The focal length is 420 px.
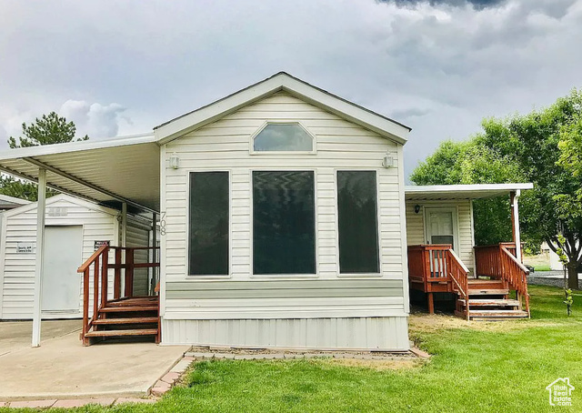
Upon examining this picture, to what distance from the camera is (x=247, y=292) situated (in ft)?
19.1

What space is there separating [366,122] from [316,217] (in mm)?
1519

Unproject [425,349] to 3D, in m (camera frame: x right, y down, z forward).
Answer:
(1.89, 2.01, 5.92)

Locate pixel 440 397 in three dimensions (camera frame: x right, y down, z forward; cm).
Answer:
(137, 175, 387)

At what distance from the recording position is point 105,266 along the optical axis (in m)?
6.59

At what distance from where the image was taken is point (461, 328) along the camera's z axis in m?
7.29

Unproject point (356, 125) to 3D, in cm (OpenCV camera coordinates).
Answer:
(96, -118, 611)

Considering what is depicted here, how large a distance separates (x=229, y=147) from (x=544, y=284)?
16.9m

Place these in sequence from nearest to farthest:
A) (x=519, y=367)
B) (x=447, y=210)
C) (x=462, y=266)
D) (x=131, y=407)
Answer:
(x=131, y=407) < (x=519, y=367) < (x=462, y=266) < (x=447, y=210)

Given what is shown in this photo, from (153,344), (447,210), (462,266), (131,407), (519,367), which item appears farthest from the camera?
(447,210)

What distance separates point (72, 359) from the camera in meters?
4.89

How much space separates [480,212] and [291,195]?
774cm

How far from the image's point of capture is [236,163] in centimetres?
597

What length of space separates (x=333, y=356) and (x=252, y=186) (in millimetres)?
2520

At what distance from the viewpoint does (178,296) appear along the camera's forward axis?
5785 mm

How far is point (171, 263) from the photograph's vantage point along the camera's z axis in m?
5.80

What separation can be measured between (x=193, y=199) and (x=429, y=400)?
3839mm

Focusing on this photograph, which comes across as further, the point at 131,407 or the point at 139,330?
the point at 139,330

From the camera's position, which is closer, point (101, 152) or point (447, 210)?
point (101, 152)

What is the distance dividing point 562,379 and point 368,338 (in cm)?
229

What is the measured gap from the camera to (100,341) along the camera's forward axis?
6031 millimetres

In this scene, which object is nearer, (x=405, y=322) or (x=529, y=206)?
(x=405, y=322)

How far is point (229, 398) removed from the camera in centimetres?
370
